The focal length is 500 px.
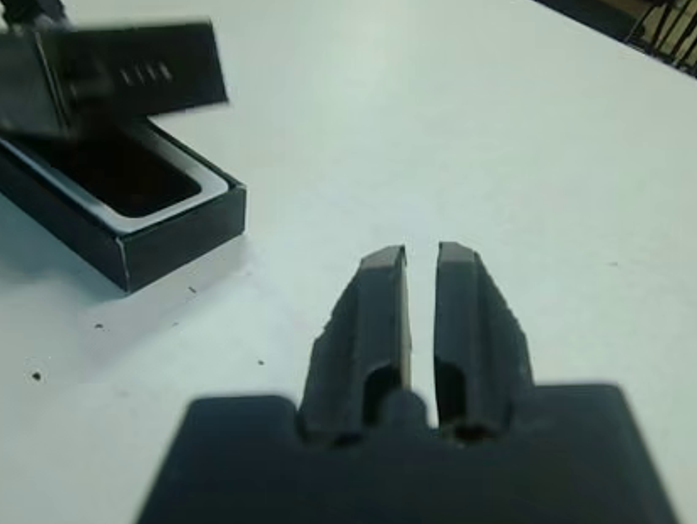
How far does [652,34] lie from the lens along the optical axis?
2.190 m

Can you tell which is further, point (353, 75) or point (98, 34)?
point (353, 75)

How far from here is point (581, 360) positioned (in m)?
0.181

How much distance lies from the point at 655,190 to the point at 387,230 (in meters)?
0.195

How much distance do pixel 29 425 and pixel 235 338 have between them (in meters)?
0.054

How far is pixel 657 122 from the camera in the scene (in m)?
0.380

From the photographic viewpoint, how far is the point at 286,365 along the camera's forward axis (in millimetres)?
159

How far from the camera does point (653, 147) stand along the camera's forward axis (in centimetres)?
34.2

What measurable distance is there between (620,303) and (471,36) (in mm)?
311

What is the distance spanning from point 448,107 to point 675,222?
0.155 metres

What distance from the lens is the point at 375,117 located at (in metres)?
0.287

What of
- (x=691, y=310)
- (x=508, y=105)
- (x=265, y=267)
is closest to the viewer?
(x=265, y=267)

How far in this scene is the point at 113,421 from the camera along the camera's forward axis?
0.453 feet

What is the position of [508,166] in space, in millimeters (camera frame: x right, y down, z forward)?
(91, -55, 278)

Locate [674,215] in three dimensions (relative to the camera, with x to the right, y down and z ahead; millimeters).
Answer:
(193, -28, 276)

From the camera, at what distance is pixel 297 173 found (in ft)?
0.771

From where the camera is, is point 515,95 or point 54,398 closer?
point 54,398

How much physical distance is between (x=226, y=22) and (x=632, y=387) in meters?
0.317

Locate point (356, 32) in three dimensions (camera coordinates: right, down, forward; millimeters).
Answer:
(7, -168, 377)

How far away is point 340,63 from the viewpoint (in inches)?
13.07

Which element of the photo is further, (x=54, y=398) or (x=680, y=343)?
(x=680, y=343)

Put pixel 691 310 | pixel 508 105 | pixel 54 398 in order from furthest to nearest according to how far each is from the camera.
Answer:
1. pixel 508 105
2. pixel 691 310
3. pixel 54 398

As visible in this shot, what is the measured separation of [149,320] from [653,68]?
21.63 inches
